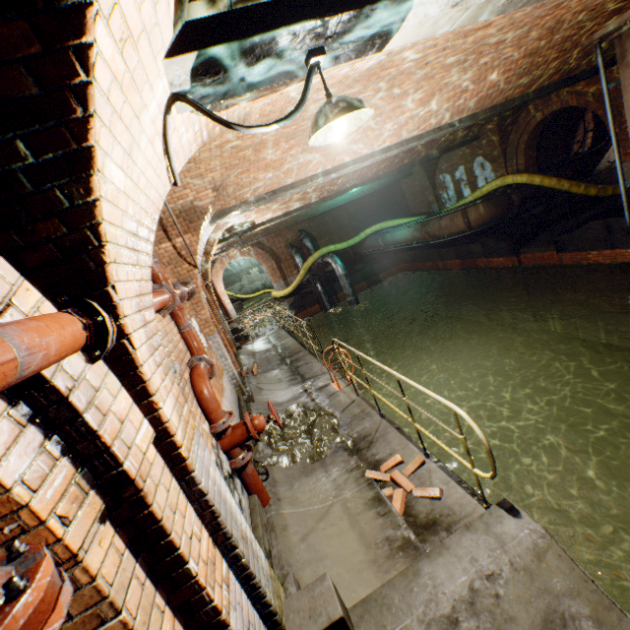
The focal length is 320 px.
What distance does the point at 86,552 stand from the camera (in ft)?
4.02

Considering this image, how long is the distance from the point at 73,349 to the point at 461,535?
334 cm

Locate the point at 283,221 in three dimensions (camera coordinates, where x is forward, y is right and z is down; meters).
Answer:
(16.12, -1.64, -4.76)

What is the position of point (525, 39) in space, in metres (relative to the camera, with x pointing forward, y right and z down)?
(5.16, 3.44, -4.50)

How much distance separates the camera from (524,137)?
13.0 m

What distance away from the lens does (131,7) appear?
120 cm

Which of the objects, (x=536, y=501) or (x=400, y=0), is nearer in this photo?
(x=400, y=0)

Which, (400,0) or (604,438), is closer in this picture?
(400,0)

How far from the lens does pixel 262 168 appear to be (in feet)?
18.5

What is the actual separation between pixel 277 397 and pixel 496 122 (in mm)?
13391

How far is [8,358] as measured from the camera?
3.11ft

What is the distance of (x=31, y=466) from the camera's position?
1.13 m

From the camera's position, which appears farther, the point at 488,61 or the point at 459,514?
the point at 488,61

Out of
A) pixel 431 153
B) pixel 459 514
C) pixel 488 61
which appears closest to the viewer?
pixel 459 514

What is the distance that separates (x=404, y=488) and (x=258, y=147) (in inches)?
203

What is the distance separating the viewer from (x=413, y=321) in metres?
21.9

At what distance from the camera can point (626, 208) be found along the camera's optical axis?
746cm

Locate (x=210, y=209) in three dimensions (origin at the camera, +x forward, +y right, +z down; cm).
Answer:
(563, -187, -189)

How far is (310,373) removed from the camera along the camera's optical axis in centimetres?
837

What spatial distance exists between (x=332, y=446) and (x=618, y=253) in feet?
36.5

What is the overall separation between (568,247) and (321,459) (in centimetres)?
1170

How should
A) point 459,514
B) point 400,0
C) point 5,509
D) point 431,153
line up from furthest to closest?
point 431,153 > point 459,514 > point 400,0 > point 5,509

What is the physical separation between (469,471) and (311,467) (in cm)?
759
